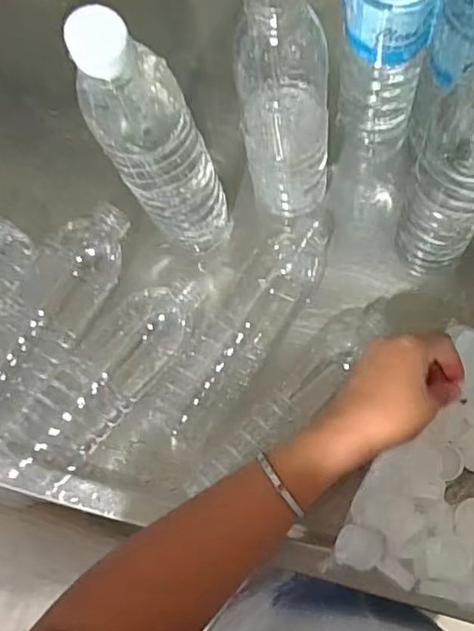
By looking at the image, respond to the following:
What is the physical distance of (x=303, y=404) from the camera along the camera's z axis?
1.488 feet

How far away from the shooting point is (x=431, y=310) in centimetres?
49.0

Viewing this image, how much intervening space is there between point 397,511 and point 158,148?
0.297 m

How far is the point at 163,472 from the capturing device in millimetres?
484

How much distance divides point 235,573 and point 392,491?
0.475 ft

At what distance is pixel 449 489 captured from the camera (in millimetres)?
440

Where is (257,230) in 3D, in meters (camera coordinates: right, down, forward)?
(0.024, -0.069, 0.561)

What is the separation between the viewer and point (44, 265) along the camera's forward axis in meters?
0.535

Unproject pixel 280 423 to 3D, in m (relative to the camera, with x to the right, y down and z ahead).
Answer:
(0.033, 0.084, 0.426)

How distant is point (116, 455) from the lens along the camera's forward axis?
0.508 metres

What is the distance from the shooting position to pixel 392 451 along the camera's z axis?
16.74 inches

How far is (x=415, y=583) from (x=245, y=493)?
0.169 m

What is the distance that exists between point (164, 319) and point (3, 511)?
70.7 centimetres

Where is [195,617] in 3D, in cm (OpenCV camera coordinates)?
(-2.7, 18.4, 32.6)

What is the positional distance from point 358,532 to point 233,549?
0.120 meters

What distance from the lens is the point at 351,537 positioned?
0.411 metres

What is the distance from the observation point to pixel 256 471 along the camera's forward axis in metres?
0.353
